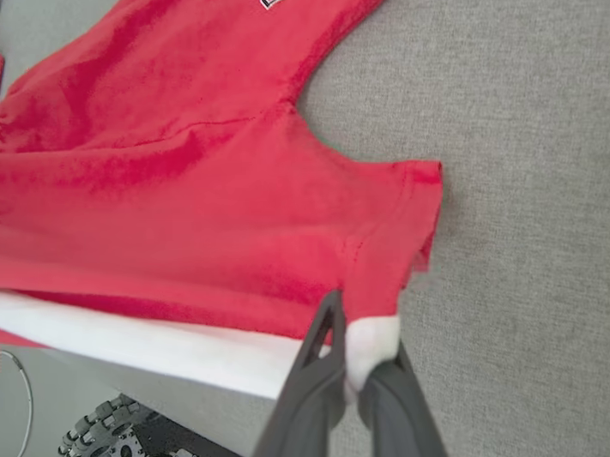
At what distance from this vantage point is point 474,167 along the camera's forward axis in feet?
0.565

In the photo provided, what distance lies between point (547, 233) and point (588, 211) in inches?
0.65

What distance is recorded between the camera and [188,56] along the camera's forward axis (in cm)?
23.7

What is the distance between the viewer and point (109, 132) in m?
0.267

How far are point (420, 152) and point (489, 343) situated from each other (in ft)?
0.286

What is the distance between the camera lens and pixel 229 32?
0.227 metres

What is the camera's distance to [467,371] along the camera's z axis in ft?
0.547

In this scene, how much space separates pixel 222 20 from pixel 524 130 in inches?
6.37

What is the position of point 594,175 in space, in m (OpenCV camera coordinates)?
(0.110, -0.020, 0.149)

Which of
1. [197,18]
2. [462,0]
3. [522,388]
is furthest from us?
[197,18]

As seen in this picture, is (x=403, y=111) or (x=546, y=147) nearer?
(x=546, y=147)

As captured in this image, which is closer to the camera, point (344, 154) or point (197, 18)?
point (344, 154)

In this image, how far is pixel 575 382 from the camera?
14.5 cm

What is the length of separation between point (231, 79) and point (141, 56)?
0.065 meters

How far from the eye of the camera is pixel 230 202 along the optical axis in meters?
0.209

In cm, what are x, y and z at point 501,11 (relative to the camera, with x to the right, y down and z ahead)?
(8.5, -9.4, 17.5)

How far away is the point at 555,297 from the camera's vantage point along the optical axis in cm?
15.1

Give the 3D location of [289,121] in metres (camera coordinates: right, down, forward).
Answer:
(-0.007, -0.050, 0.203)

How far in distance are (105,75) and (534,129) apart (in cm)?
24.0

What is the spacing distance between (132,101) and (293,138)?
114 mm

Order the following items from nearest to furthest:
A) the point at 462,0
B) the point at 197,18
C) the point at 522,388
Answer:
the point at 522,388 < the point at 462,0 < the point at 197,18

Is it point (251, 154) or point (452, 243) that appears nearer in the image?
point (452, 243)

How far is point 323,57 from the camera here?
20.9cm
